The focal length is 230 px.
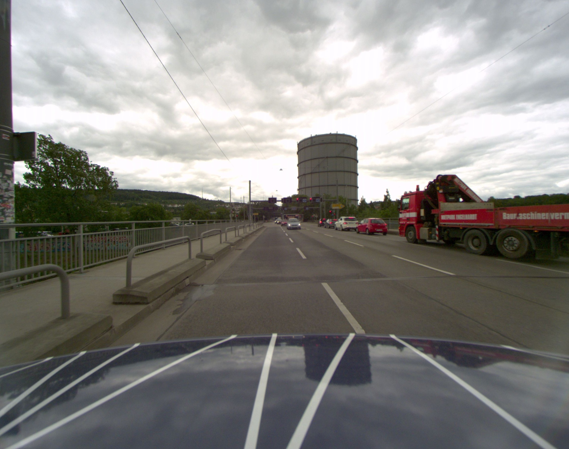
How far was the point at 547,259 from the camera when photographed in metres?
7.20

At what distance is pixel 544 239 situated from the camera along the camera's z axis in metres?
7.31

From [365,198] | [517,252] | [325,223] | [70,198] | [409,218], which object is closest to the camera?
[517,252]

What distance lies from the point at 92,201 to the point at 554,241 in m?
64.8

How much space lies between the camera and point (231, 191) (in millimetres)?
67781

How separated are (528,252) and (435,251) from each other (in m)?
3.08

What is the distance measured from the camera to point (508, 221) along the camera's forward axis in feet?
25.9

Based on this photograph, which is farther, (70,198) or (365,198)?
(365,198)

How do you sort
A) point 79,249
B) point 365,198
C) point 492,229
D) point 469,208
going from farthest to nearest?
point 365,198
point 469,208
point 492,229
point 79,249

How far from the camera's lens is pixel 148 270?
684 cm

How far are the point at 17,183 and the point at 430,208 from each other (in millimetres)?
74591

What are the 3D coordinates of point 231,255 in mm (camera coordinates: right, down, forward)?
(-2447, 1412, 10411)

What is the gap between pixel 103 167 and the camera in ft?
164

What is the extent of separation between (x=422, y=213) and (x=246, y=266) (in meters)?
10.1

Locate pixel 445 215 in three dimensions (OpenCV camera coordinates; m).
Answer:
(7.21, -0.41, 10.68)

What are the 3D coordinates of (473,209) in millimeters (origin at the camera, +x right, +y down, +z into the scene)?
(8737, -688, 11022)

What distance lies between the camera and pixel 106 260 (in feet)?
22.1

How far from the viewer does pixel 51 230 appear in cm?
501

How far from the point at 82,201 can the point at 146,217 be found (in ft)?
38.2

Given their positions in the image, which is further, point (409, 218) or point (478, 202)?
point (409, 218)

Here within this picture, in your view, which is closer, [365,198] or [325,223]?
[325,223]

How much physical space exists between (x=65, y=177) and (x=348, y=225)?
2252 inches

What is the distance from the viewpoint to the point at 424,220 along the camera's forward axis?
499 inches
